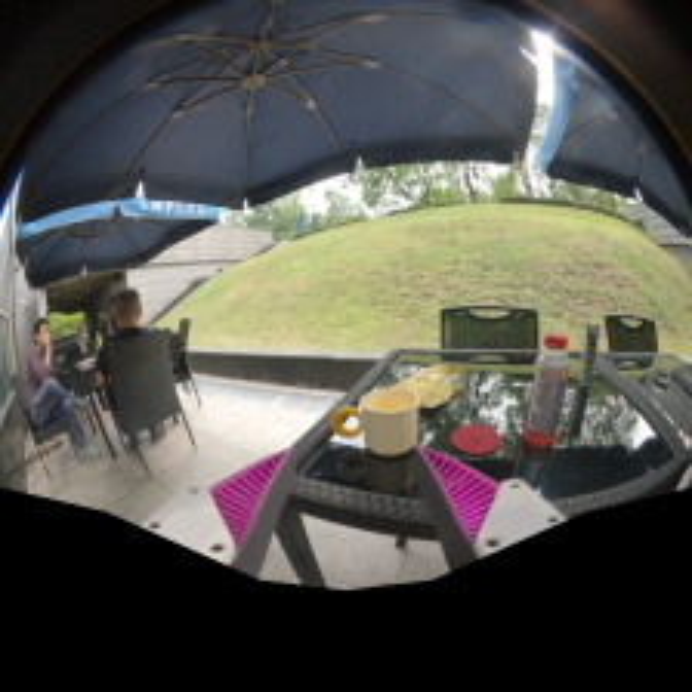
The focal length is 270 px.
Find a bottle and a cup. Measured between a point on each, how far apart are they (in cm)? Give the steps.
Bottle: pixel (551, 378), depth ~ 31.0 cm
Cup: pixel (387, 418), depth ~ 37.5 cm
Gap across the image ~ 24.9 cm
Depth gap = 37.5 - 31.0 = 6.5 cm
Distance = sqrt(gap across the image**2 + depth gap**2) = sqrt(24.9**2 + 6.5**2) = 25.7 cm
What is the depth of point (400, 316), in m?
3.433
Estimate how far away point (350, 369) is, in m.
2.504
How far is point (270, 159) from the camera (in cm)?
184.4
